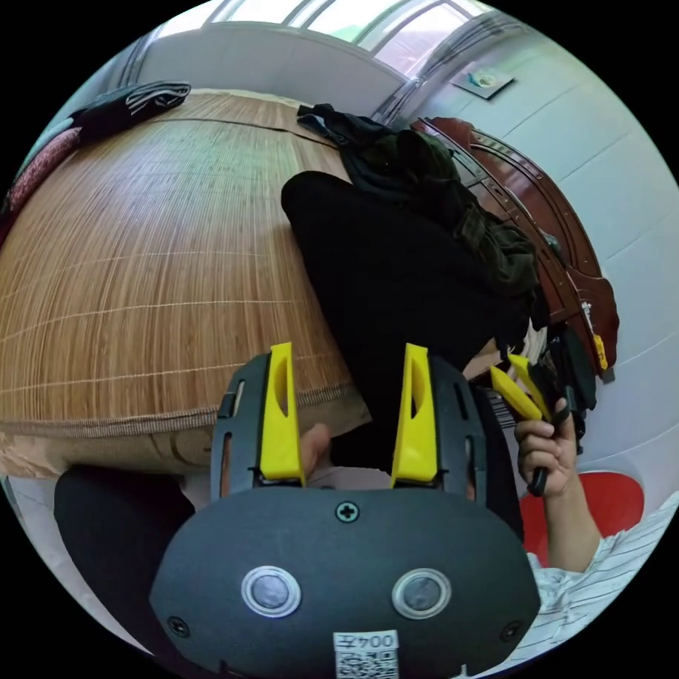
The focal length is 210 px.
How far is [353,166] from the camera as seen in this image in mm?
567

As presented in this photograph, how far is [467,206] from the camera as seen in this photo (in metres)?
0.556

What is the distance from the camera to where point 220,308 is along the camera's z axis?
23.0 centimetres

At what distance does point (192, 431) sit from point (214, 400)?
0.041 meters

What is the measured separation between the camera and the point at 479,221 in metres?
0.537

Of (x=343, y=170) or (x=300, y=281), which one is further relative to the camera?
(x=343, y=170)

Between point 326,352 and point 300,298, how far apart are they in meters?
0.086

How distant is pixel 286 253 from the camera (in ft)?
1.016

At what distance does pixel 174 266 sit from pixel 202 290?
0.195 feet

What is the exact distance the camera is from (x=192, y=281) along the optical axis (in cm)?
22.2

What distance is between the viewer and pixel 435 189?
50.6 cm

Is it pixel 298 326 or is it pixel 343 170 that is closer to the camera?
pixel 298 326

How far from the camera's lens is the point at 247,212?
304mm

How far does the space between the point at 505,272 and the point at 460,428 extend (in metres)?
0.686

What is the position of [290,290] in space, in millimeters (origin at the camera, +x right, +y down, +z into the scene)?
(-70, -70, 288)

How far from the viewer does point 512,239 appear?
2.001 feet

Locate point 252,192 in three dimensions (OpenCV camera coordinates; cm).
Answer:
(-17.1, -28.5, 32.6)

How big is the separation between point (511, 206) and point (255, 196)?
171.7 centimetres

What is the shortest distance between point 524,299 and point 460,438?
76.2 cm

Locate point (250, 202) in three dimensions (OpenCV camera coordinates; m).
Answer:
(-0.164, -0.250, 0.314)

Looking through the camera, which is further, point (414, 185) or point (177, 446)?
point (414, 185)

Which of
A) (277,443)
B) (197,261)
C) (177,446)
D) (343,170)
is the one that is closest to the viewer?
(277,443)

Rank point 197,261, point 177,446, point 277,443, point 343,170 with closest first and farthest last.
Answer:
1. point 277,443
2. point 177,446
3. point 197,261
4. point 343,170
